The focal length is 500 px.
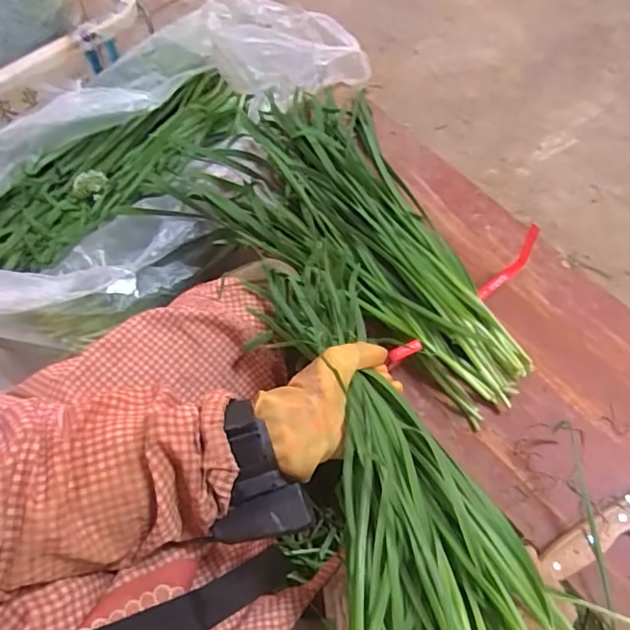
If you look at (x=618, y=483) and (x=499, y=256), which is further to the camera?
(x=499, y=256)

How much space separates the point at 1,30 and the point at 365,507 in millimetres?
995

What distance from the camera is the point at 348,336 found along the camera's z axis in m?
0.440

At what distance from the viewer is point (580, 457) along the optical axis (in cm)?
48.1

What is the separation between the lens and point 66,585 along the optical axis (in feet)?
1.012

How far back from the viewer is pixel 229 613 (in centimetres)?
37.3

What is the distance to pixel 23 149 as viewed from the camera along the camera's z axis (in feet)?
2.484

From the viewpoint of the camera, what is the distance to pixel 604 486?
1.518 feet

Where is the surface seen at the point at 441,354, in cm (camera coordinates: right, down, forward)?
(13.3, 4.5, 52.1)

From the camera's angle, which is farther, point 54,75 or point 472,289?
point 54,75

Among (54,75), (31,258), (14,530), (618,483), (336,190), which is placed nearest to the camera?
(14,530)

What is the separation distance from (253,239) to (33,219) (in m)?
0.330

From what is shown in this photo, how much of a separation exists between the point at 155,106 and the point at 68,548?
67.6 cm

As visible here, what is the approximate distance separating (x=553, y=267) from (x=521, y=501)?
0.943ft

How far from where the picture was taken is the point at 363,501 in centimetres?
33.3

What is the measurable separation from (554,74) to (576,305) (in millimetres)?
1119

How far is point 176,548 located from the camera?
0.362m

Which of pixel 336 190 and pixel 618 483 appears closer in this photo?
pixel 618 483

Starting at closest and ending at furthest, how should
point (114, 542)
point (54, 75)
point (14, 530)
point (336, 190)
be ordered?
point (14, 530) < point (114, 542) < point (336, 190) < point (54, 75)

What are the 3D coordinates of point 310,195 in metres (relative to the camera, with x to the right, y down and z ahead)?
(-0.004, -0.134, 0.633)

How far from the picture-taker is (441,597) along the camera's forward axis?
28.6cm

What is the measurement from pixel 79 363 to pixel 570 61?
154.5 centimetres

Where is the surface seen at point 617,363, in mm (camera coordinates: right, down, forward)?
(326, 56, 527)
